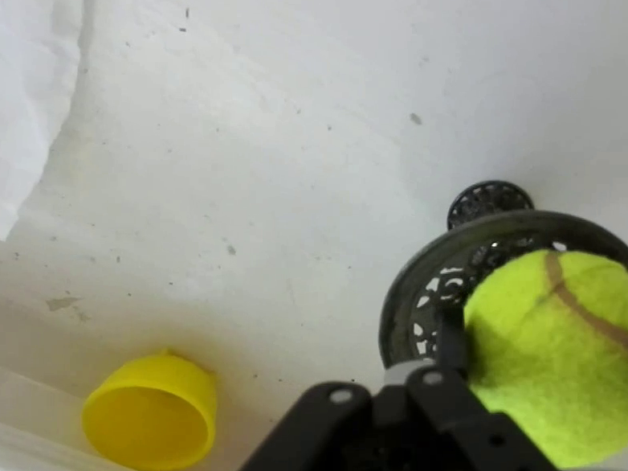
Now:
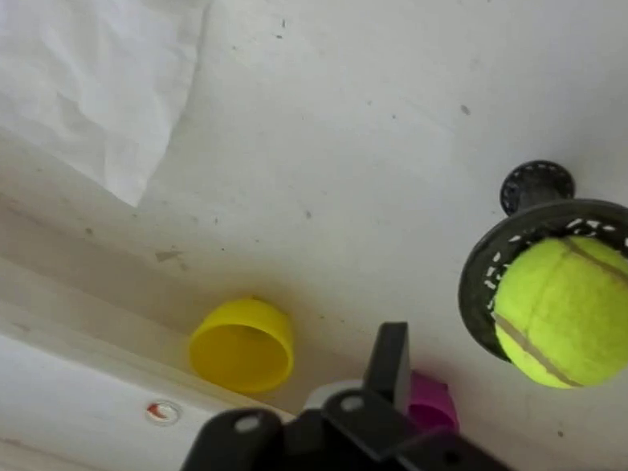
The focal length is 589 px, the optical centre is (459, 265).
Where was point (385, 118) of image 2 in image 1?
[319, 130]
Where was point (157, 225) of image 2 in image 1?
[46, 266]
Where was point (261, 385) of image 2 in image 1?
[173, 462]
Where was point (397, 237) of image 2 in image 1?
[341, 276]
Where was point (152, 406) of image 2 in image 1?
out of view
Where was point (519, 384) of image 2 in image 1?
hidden
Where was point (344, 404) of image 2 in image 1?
on the gripper
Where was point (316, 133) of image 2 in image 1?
[235, 150]
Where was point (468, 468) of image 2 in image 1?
on the gripper
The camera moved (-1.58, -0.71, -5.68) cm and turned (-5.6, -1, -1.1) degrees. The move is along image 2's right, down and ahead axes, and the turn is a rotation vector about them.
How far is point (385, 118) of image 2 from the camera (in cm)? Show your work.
Same point in image 1: (319, 130)
Lens distortion: small
Corrected for the turn = (319, 130) rotated by (5.6, 1, 1.1) degrees = (329, 66)
Parallax in x = 329 - 385 = -56 px
Pixels from centre = 329 - 459 = -130 px
Depth = (focal length × move right - pixels from centre × move ahead) / parallax = (589 × (-1.58) - (-130) × (-5.68)) / (-56) = (-930.62 - 738.4) / (-56) = -1669.02 / (-56) = 29.8 cm
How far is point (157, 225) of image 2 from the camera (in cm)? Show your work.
Same point in image 1: (46, 266)
Lens distortion: small
Corrected for the turn = (46, 266) rotated by (5.6, 1, 1.1) degrees = (60, 201)
Parallax in x = 60 - 157 = -97 px
Pixels from centre = 60 - 459 = -399 px
Depth = (focal length × move right - pixels from centre × move ahead) / parallax = (589 × (-1.58) - (-399) × (-5.68)) / (-97) = (-930.62 - 2266.32) / (-97) = -3196.94 / (-97) = 33.0 cm
